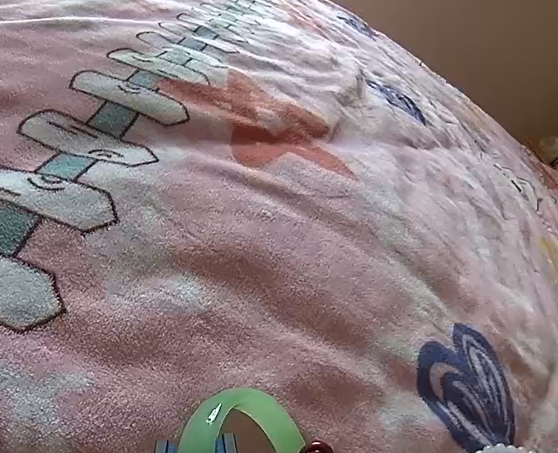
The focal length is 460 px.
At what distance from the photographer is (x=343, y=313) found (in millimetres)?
250

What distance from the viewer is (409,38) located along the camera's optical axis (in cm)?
178.5

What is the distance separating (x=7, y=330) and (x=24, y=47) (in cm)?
24.2

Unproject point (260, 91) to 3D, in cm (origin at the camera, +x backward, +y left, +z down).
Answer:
(-41.0, 1.2, -12.5)

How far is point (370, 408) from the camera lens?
22.0 cm

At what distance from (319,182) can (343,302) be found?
0.11 m

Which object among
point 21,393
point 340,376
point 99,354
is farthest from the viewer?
point 340,376

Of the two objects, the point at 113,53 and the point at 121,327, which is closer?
the point at 121,327

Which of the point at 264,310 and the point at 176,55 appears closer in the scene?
the point at 264,310

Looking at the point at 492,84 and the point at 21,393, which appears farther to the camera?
the point at 492,84

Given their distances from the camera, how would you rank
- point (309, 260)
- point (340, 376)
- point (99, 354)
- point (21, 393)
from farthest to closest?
point (309, 260) → point (340, 376) → point (99, 354) → point (21, 393)

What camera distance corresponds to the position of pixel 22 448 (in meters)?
0.12

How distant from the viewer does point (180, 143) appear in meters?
0.30

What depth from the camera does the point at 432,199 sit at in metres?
0.48

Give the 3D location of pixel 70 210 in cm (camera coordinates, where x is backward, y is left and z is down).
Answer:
(-19.9, 9.6, -1.1)

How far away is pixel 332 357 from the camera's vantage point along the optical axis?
0.741 ft

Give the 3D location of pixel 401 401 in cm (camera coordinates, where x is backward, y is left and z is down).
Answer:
(-23.6, -7.1, 9.3)

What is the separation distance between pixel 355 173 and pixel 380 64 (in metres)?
0.57

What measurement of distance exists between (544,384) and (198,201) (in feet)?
1.13

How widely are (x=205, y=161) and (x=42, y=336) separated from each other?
167mm

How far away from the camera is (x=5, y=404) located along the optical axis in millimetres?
121

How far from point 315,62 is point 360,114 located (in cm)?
11.0

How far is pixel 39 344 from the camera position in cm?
14.5
